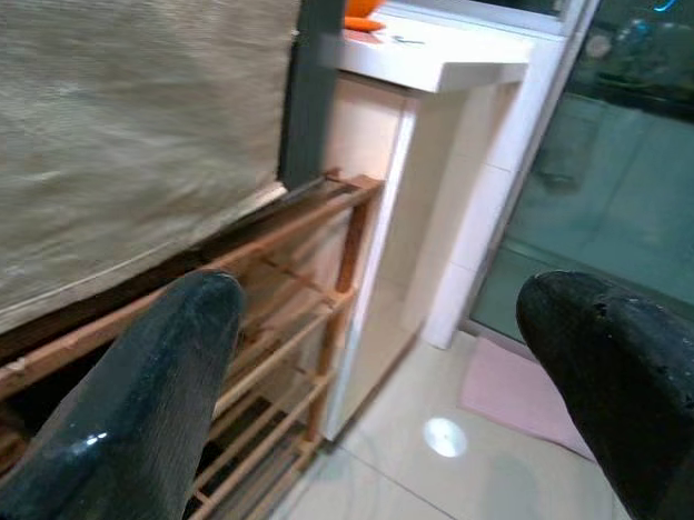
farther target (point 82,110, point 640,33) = Point 640,33.
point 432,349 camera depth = 1260mm.
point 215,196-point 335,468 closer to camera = Point 215,196.
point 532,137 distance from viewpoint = 1019mm.
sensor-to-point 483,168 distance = 1045mm.
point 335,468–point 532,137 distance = 849mm.
